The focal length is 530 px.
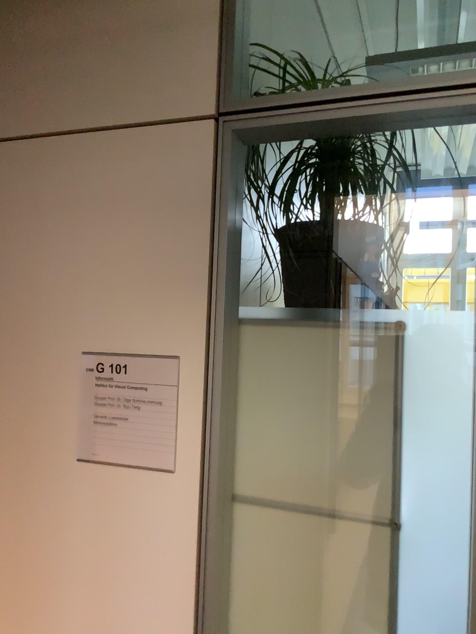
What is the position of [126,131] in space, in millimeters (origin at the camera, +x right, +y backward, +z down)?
(-220, -1049, -356)

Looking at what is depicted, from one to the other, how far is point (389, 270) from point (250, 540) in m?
0.63

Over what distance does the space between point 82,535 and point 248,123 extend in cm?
85

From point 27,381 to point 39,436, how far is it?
0.12 m

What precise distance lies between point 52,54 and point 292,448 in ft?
3.15

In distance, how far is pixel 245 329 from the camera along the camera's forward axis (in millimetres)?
1061

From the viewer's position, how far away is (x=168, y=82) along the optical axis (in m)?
1.02

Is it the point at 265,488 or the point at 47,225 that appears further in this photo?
the point at 47,225

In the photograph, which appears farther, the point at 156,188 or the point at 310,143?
the point at 310,143

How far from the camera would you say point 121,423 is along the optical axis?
1.01 meters

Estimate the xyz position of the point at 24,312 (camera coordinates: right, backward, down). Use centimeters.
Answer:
(-45, -112, 0)

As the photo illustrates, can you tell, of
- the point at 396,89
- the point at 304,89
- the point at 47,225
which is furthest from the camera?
the point at 47,225

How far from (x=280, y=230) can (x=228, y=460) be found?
21.4 inches

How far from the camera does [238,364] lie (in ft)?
3.48

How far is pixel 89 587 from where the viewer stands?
1.02 meters

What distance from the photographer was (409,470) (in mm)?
932

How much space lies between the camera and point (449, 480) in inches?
35.7

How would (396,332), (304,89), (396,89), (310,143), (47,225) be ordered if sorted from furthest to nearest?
(310,143), (47,225), (304,89), (396,332), (396,89)

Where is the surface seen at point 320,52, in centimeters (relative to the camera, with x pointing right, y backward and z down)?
(29, -183, -90)

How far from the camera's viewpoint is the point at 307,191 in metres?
1.19

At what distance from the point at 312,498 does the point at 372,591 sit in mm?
188

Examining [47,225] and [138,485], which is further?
[47,225]

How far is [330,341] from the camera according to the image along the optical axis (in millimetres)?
1001
